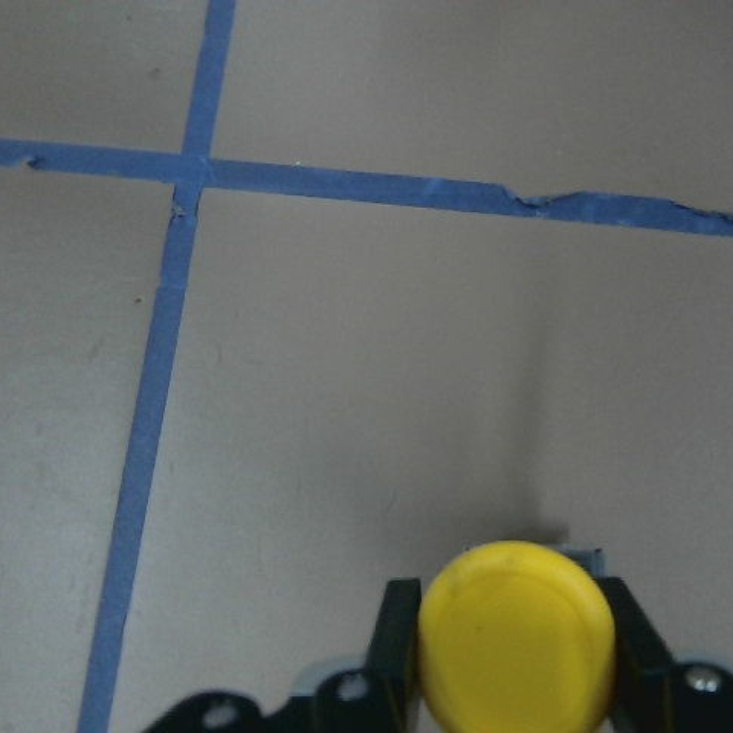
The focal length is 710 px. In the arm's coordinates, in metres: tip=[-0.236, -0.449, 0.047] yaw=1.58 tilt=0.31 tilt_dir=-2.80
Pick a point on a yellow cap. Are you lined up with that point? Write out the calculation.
Yellow cap: at (521, 632)
Where the gripper would land: (504, 622)
Error right in the picture ≈ 0.004 m
Error up in the picture ≈ 0.002 m
Picture right, in the arm's axes = (cos(yaw), sin(yaw)) = (cos(1.58), sin(1.58)) = (-0.009, 1.000)
Picture up, in the arm's axes = (-sin(yaw), cos(yaw)) = (-1.000, -0.009)
Move = error right × picture right + error up × picture up = 0.004 × (-0.009, 1.000) + 0.002 × (-1.000, -0.009) = (-0.002, 0.004) m
Target = tip + move = (-0.236, -0.449) + (-0.002, 0.004) = (-0.238, -0.445) m
Distance to move = √((-0.002)² + 0.004²) = 0.004 m
Lined up (within 0.02 m)? 0.004 < 0.02, so yes
